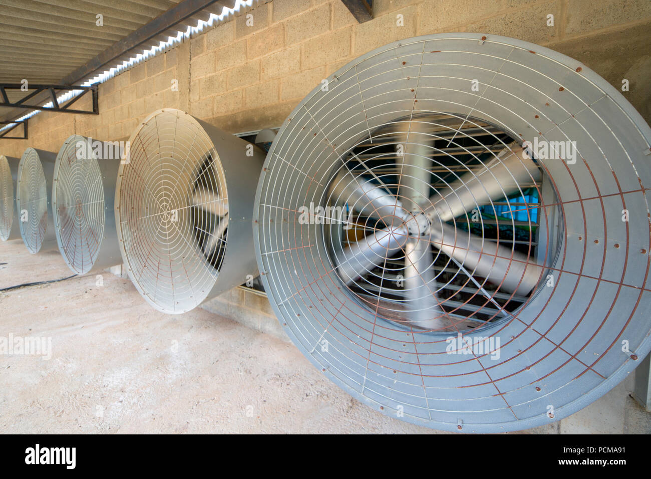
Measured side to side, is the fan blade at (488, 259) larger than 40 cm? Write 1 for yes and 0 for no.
0
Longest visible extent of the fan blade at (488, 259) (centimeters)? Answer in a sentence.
A ruler laid along the fan blade at (488, 259) would read about 61.1 cm.
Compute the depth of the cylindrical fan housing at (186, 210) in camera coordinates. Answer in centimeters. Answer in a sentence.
The z-distance from the camera to the cylindrical fan housing at (186, 210) is 253.9 cm.
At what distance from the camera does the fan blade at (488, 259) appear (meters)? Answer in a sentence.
From where the picture was taken, the fan blade at (488, 259) is about 1.775 m away.
